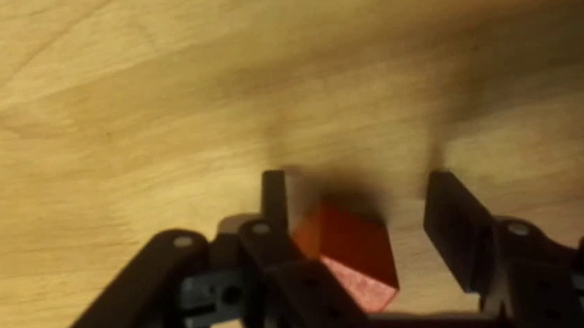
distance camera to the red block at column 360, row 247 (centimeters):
16.9
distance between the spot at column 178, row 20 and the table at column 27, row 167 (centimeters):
8.4
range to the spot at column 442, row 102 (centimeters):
16.3
